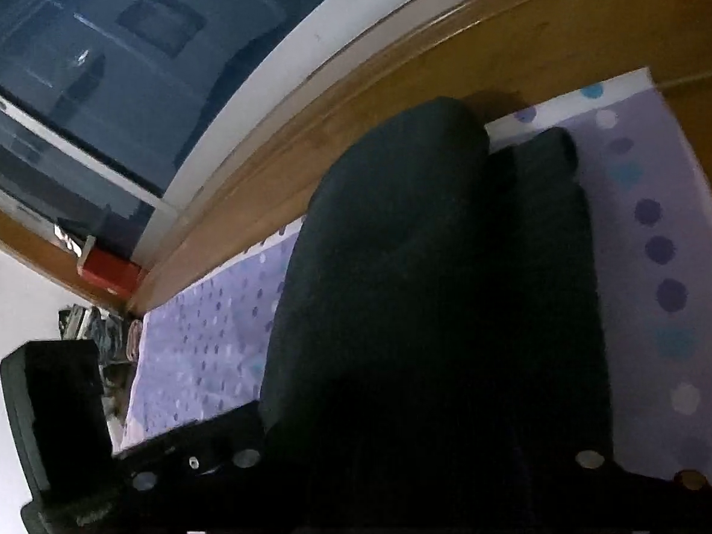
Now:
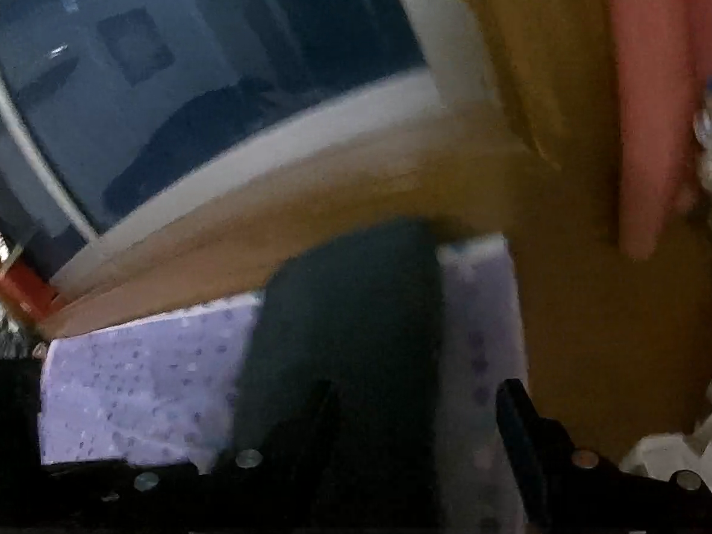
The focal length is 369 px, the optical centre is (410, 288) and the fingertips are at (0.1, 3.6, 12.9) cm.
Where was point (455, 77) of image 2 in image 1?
out of view
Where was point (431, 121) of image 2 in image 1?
out of view
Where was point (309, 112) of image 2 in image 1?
out of view
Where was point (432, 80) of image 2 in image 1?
out of view
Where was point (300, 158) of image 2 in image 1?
[348, 34]
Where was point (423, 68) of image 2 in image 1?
out of view
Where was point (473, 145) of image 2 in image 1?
out of view
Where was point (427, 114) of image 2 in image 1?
out of view
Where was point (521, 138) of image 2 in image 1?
out of view
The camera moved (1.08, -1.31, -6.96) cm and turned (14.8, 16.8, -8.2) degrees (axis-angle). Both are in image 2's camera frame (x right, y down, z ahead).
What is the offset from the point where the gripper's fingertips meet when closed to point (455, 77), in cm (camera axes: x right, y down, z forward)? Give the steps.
In image 1: out of view, so can't triangulate
Depth by eye: about 23.5 cm
Right of the camera: about 3.2 cm
Down from the camera: about -15.4 cm
From the fingertips = (right, down, depth) - fingertips = (3.2, -15.4, 23.5) - (0.1, 3.6, 12.9) = (3.1, -19.0, 10.6) cm
Between the fingers? no
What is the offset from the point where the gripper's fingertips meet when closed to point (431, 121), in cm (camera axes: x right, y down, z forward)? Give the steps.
In image 1: out of view, so can't triangulate
Depth by eye: about 26.4 cm
Right of the camera: about 1.6 cm
Down from the camera: about -13.0 cm
From the fingertips = (right, down, depth) - fingertips = (1.6, -13.0, 26.4) - (0.1, 3.6, 12.9) = (1.5, -16.6, 13.5) cm
Between the fingers? no
